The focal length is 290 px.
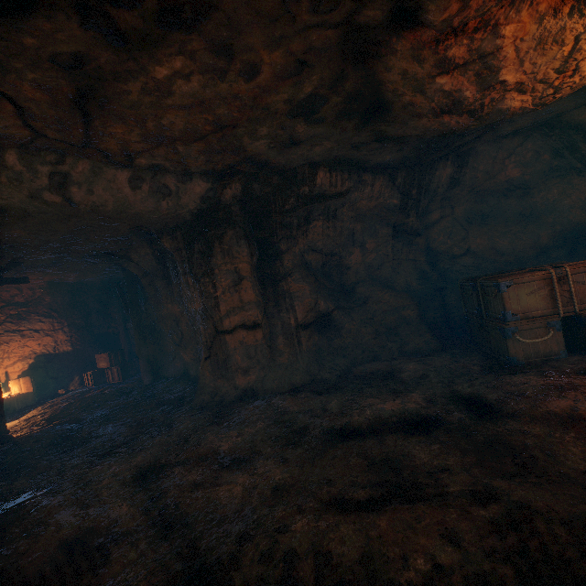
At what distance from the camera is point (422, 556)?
212 cm

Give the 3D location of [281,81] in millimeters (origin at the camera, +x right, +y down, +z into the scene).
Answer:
(-163, -3012, 4164)

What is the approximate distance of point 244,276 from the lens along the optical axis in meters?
6.86

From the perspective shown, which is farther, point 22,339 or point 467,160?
point 22,339

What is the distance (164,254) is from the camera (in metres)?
8.52

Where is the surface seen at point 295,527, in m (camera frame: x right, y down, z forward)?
(0.02, 2.13, 2.65)

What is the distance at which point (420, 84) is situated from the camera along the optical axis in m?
4.38

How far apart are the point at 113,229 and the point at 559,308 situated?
373 inches

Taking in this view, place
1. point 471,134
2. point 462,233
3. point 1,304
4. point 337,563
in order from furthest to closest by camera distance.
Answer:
1. point 1,304
2. point 462,233
3. point 471,134
4. point 337,563

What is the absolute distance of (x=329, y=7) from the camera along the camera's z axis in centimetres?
308

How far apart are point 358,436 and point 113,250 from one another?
25.8 ft

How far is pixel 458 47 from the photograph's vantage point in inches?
150

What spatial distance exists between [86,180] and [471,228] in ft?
33.2

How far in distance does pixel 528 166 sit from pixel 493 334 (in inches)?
208

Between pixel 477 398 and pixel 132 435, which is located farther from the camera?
pixel 132 435

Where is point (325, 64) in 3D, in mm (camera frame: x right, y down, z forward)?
(446, -3134, 4020)

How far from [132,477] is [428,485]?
3.96 m

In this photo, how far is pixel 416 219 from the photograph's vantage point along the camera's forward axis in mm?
8891

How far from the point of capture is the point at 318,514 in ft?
9.12

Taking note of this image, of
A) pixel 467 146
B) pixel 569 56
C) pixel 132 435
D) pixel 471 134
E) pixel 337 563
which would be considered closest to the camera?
pixel 337 563

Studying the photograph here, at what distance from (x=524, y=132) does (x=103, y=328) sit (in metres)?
16.9

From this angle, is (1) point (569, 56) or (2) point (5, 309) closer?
(1) point (569, 56)

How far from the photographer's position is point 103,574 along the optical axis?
2.66 metres
